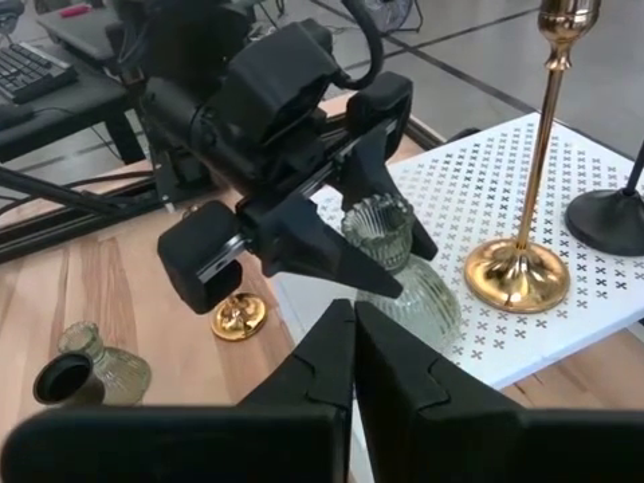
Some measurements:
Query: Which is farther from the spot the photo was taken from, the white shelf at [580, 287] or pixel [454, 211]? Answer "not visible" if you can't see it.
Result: Pixel [454, 211]
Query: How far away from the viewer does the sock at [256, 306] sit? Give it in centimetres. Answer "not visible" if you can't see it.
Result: not visible
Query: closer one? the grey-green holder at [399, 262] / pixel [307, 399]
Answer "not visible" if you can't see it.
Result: Pixel [307, 399]
